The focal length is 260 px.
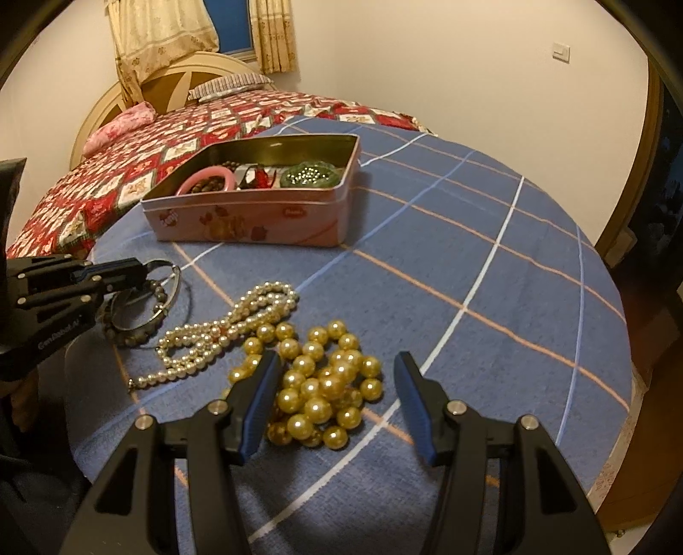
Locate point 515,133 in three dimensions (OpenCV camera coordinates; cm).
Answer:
(88.6, -76.8, 86.1)

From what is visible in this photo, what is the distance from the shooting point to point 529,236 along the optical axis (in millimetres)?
200

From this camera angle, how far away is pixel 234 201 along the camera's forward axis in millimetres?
179

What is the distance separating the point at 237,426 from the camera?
69 millimetres

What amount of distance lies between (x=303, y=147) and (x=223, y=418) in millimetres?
298

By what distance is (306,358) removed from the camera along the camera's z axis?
12.2cm

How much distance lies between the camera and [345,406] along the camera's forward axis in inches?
4.28

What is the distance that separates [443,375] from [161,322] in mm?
183

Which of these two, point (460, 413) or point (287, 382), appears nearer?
point (460, 413)

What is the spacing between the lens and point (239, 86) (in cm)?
137.0

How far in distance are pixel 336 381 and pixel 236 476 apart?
0.216 ft

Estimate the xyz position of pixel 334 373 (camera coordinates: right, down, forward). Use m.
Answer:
(0.000, 0.036, 0.110)

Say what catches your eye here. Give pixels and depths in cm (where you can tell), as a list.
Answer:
- round table [491, 299]: 15.7 cm
- white pearl necklace [229, 327]
- gold bead necklace [320, 385]
- silver bangle [171, 284]
- pink tin box [256, 220]: 18.9 cm

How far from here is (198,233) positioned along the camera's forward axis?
207mm

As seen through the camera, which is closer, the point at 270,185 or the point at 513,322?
the point at 513,322

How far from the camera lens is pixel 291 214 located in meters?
0.180

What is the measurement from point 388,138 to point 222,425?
42.6cm

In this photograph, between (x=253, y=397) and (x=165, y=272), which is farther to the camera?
(x=165, y=272)
